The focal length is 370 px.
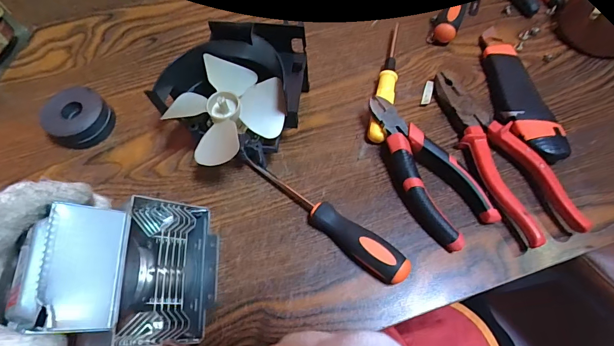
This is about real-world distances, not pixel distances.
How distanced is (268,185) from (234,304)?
4.43 inches

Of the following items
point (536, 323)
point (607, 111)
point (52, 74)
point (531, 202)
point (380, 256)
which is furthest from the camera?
point (536, 323)

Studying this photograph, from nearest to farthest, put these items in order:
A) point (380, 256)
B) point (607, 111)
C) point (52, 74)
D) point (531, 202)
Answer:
point (380, 256) < point (531, 202) < point (607, 111) < point (52, 74)

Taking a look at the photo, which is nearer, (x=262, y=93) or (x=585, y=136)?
(x=262, y=93)

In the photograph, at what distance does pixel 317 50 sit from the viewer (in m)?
0.428

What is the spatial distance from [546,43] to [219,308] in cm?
44.7

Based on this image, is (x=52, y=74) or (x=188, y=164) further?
(x=52, y=74)

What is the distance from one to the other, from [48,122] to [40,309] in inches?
9.64

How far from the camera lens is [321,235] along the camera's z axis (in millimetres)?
336

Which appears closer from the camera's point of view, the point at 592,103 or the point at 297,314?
the point at 297,314

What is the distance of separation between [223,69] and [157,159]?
115mm

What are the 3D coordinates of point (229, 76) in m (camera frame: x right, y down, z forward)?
(-0.081, -0.101, 0.385)

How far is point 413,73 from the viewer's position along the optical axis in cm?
40.9

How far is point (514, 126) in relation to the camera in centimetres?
35.5

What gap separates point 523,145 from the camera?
341mm

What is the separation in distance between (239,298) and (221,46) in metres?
0.223

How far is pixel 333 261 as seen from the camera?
325mm

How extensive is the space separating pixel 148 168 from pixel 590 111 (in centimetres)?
45.9

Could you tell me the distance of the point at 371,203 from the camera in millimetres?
348

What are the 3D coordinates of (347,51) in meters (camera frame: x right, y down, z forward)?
(0.048, -0.141, 0.429)

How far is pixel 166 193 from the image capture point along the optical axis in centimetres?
36.1

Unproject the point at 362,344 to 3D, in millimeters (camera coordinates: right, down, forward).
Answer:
(33, 102, 219)

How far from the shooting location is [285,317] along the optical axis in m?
0.308
